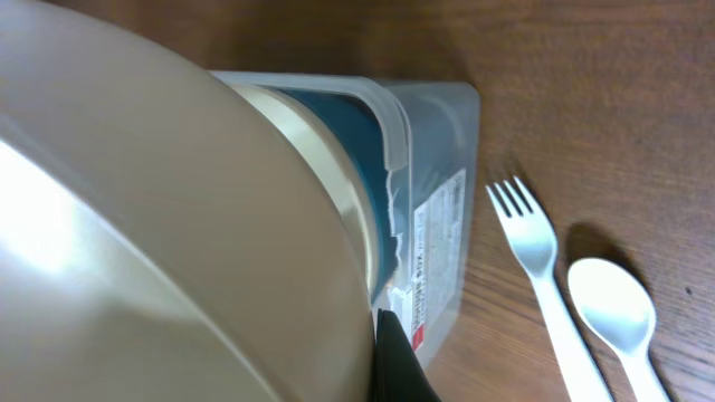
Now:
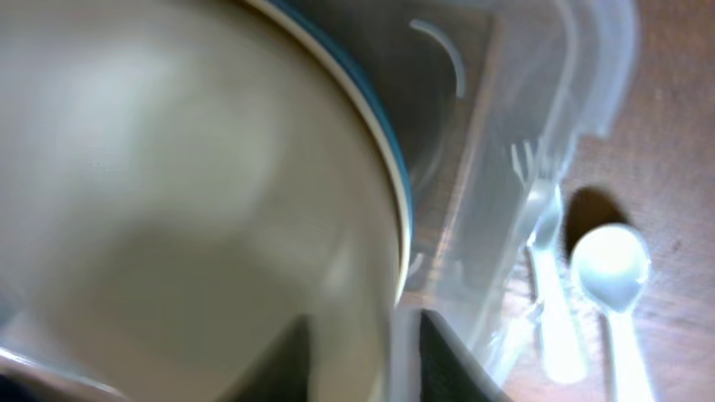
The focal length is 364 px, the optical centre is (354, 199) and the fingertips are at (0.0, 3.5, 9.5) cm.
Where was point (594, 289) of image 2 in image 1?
[603, 328]
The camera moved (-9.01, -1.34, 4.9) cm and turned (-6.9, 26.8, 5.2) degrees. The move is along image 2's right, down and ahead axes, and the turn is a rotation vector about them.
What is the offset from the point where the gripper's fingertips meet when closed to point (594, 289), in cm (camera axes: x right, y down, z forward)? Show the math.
Match in image 1: (603, 328)
Lens distortion: small
Corrected for the turn = (603, 328) rotated by (6.9, -26.8, -5.2) degrees = (405, 251)
Shift in x = 405 - 594 = -189 px
Pixels from centre = 405 - 354 = 51 px
Depth = (focal length × move right - pixels from centre × move ahead) / shift = (364 × (-9.01) - 51 × 4.9) / (-189) = (-3279.64 - 249.9) / (-189) = -3529.54 / (-189) = 18.7 cm
Right of the camera ≈ 12.5 cm
Down from the camera ≈ 4.7 cm
Offset = (right, down, depth) - fingertips = (12.5, 4.7, 18.7) - (0.0, 3.5, 9.5) = (12.5, 1.2, 9.2) cm
Would the fingertips close on that exact spot? no
